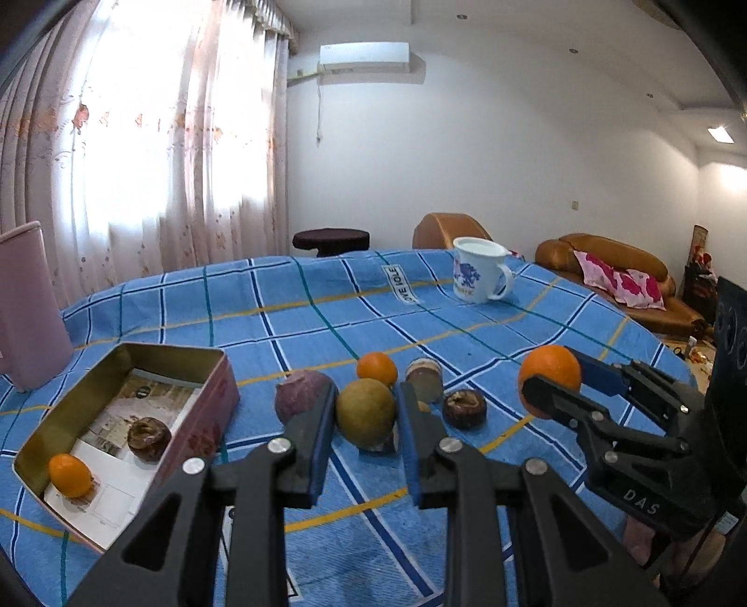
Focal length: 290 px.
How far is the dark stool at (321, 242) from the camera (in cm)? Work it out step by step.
True size: about 58.6 cm
Opposite edges: (292, 242), (369, 242)
Size in pixels = 369 - 292 = 77 px
Distance from the camera = focal length * true size / size in pixels = 290 * 58.6 / 77 = 220.7 cm
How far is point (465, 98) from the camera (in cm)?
189.1
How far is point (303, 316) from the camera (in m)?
0.392
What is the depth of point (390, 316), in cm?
40.4
